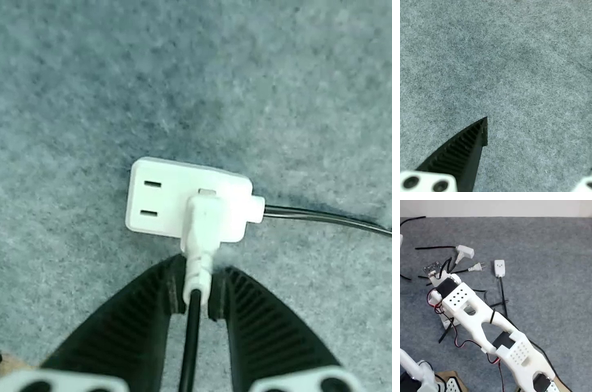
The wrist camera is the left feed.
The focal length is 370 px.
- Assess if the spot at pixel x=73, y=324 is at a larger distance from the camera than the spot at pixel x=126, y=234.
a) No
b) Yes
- b
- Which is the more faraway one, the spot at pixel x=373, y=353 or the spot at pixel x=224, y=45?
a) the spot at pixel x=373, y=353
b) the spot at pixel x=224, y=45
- a
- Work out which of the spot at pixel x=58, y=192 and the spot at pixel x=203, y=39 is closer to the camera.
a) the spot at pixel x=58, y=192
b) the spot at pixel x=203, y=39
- b
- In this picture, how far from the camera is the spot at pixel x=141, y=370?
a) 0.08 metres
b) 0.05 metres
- a
